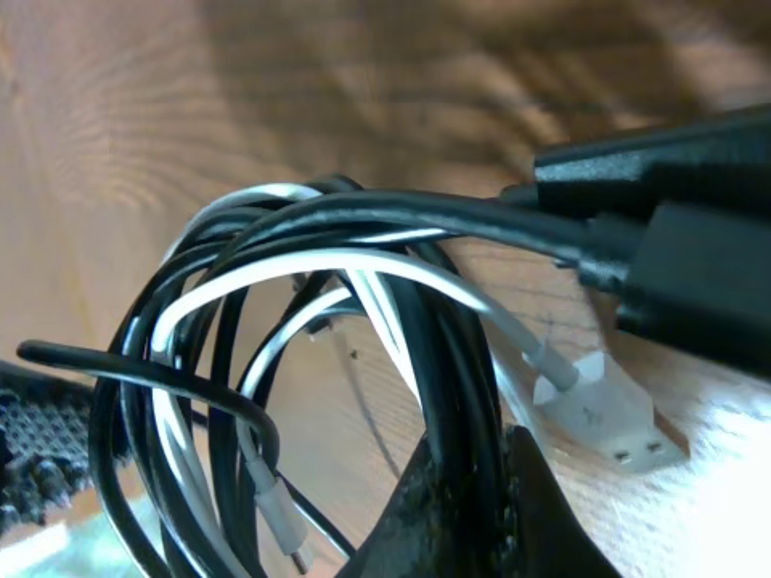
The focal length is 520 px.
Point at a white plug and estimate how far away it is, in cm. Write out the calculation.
Location: (604, 415)
Edge pixels: (585, 445), (642, 388)
Size in the image = sqrt((642 - 585)^2 + (445 - 388)^2) = 81 px
True size: about 1.6 cm
Depth = focal length * true size / size in the image = 520 * 1.6 / 81 = 10.3 cm
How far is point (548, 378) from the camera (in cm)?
10.1
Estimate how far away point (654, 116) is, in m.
0.09
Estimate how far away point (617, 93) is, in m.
0.10
